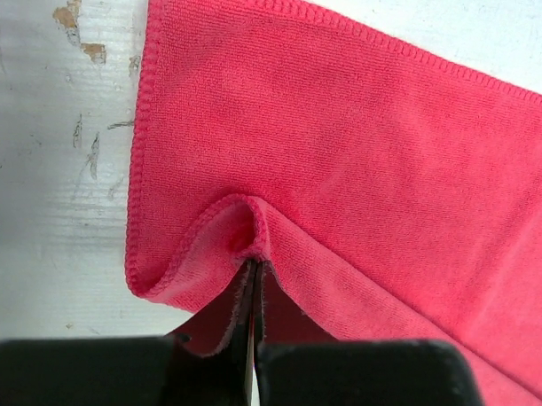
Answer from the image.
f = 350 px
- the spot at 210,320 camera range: 8.3 cm
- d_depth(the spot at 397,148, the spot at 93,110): 2.9 cm
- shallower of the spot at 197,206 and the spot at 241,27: the spot at 241,27
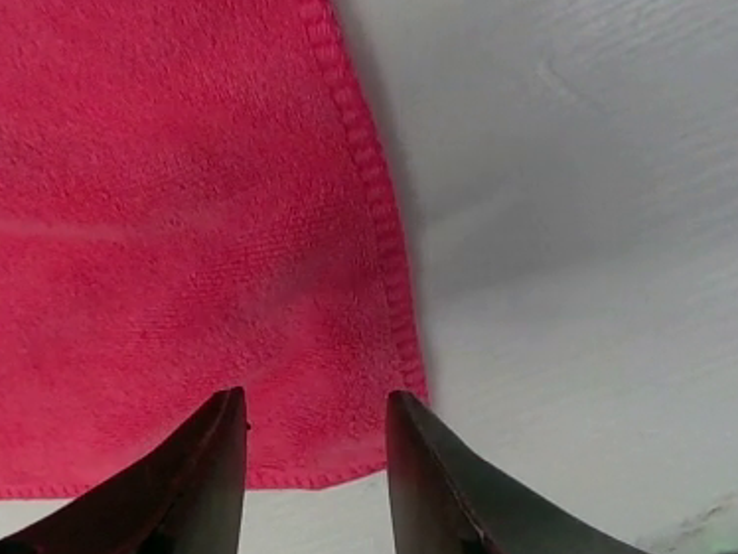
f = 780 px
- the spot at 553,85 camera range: 13.9 cm
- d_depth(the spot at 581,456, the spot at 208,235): 2.7 cm
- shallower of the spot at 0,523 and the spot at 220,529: the spot at 220,529
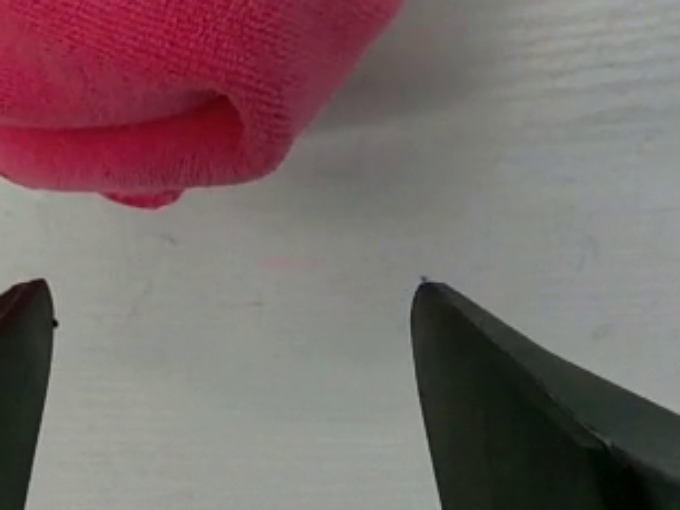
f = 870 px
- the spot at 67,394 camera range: 23.3 cm
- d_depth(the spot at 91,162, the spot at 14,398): 3.7 cm
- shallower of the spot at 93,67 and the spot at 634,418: the spot at 634,418
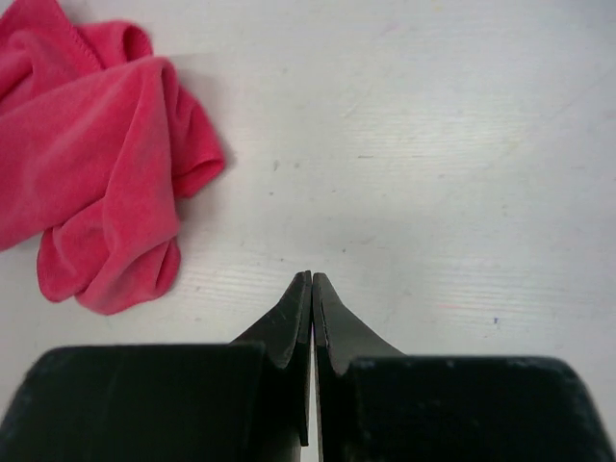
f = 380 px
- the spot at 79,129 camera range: 24.6 cm
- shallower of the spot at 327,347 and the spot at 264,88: the spot at 327,347
